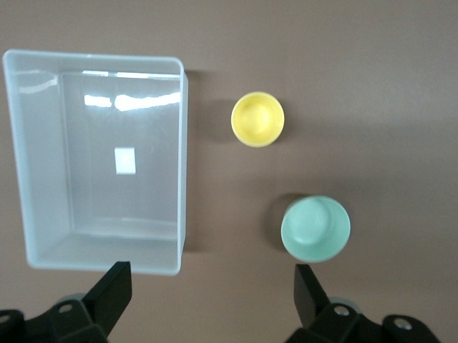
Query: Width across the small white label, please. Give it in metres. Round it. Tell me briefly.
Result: 0.04 metres wide.
